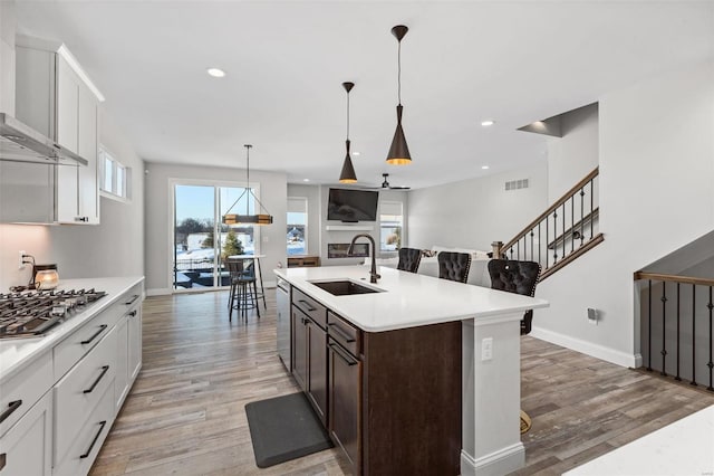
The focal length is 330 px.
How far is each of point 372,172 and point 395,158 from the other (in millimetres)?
5779

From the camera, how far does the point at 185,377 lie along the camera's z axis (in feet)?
10.3

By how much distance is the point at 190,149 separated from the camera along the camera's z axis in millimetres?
5719

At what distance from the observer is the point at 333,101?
11.9ft

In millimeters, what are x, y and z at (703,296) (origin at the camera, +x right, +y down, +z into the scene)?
(4299, 727, 4105)

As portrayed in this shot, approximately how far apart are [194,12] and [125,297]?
2076 millimetres

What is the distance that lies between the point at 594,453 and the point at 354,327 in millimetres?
1707

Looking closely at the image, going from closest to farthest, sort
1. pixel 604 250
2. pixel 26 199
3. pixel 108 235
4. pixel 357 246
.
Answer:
1. pixel 26 199
2. pixel 604 250
3. pixel 108 235
4. pixel 357 246

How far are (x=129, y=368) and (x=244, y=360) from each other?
108 cm

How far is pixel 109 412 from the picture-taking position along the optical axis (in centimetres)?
213

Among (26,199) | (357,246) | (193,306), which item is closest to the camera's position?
(26,199)

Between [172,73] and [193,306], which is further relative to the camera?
[193,306]

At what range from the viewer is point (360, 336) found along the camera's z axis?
5.49 feet

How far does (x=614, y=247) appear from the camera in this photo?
3438 millimetres

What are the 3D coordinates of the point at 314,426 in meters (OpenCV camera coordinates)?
(-0.30, 1.31, 2.30)

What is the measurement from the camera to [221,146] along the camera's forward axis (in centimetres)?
559

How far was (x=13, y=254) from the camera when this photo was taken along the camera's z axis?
231 centimetres

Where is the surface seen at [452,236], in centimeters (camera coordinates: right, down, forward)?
(273, -5, 948)

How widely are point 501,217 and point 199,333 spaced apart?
6721 mm

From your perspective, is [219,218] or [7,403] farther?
[219,218]

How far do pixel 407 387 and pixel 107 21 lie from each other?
3005 millimetres

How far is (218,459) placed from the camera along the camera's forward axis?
6.54ft
